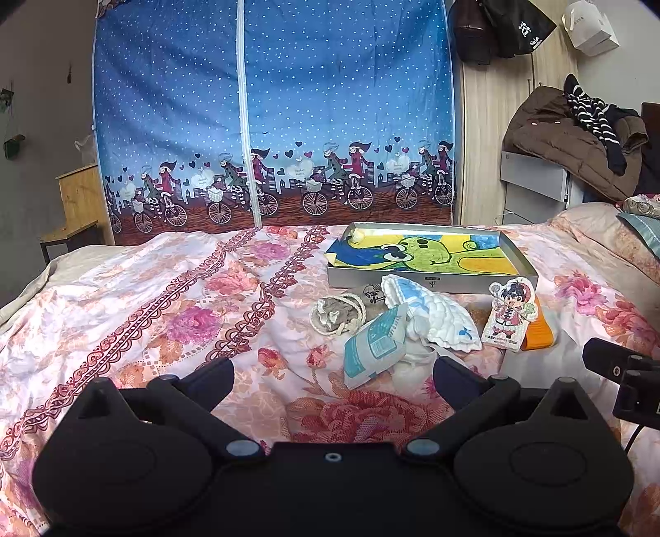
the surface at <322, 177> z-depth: 1.173 m
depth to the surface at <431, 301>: 0.374 m
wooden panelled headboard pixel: no wooden panelled headboard in view
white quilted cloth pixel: <433, 314>
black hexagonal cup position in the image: not in frame
